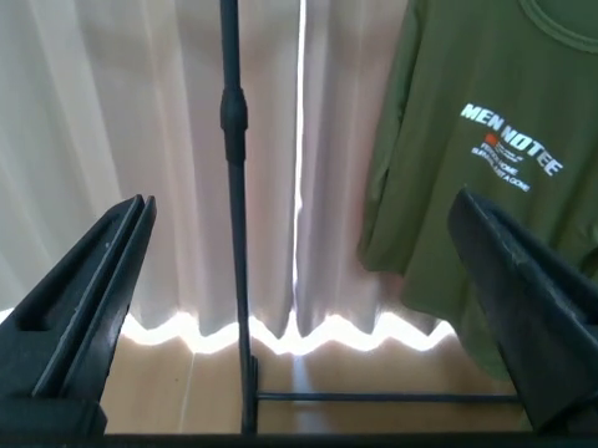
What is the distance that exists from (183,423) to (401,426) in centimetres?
49.7

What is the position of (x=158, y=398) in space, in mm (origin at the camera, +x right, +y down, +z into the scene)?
(-336, 419, 949)

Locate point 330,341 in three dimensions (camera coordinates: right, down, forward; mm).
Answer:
(81, 307, 1069)

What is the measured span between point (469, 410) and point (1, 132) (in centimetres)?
114.5

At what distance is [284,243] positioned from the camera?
0.81 m

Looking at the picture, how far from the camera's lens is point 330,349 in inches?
41.86

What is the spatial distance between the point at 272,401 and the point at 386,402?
0.885ft

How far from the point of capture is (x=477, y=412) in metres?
0.96

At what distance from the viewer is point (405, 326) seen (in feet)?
3.46

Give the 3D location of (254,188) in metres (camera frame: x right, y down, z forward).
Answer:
(-0.082, -0.065, 0.737)

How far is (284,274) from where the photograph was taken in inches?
33.88

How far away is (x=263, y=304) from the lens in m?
0.93

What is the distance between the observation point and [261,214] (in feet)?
2.54

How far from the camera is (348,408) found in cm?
95.3

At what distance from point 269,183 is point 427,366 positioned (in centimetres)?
65.7

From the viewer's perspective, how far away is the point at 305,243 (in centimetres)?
82.9

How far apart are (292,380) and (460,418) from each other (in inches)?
15.48
